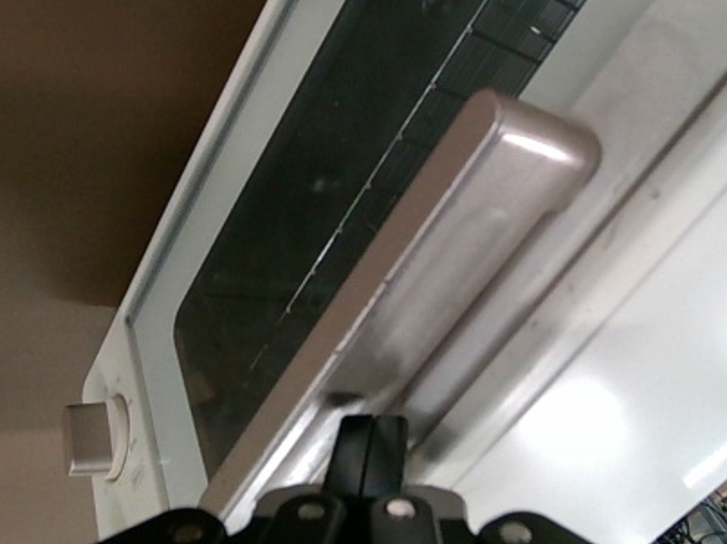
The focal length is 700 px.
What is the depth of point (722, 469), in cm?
25.0
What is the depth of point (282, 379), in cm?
15.6
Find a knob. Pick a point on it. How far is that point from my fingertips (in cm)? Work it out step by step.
Where the fingertips would meet: at (383, 443), depth: about 15.5 cm
Knob: at (96, 427), depth: about 30.3 cm
Ahead = object depth - fingertip depth = 30.3 - 15.5 = 14.8 cm
Right of the fingertips: about -13.5 cm
Down from the fingertips: about 4.5 cm
Distance = sqrt(ahead^2 + right^2 + down^2) = sqrt(14.8^2 + (-13.5)^2 + 4.5^2) = 20.5 cm
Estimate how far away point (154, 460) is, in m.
0.27
